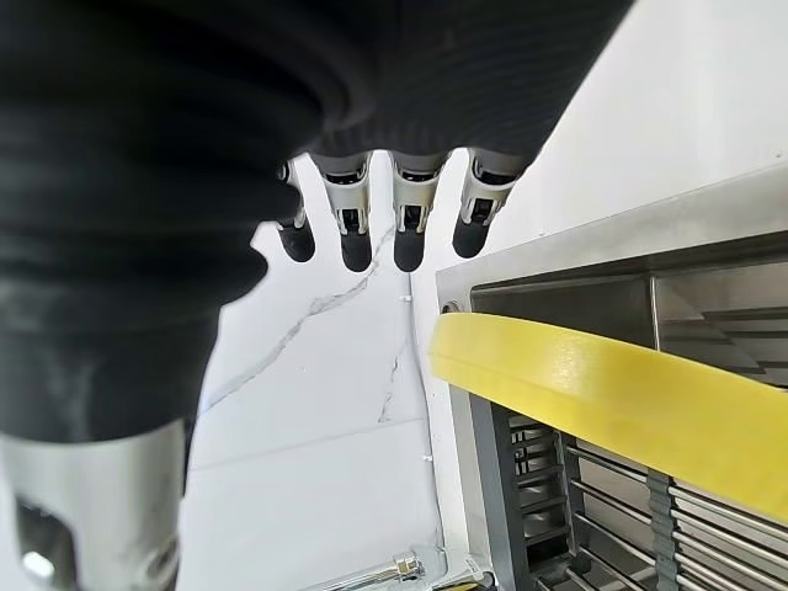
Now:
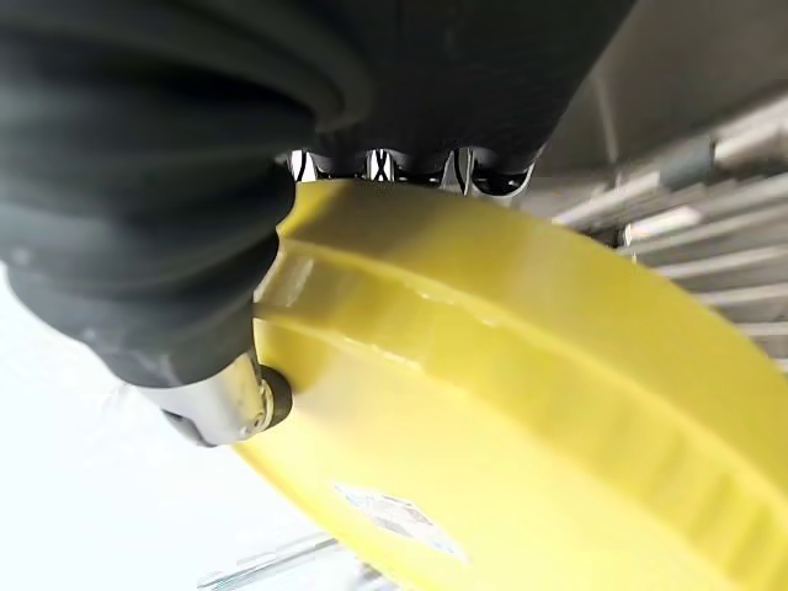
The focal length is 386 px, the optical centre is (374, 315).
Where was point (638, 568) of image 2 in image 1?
out of view
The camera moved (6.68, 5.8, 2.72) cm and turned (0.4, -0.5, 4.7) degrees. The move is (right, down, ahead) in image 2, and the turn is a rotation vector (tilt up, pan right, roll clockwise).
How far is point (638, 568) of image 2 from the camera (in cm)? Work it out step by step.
Same point in image 1: out of view, so can't triangulate
Depth ≈ 10.9 cm
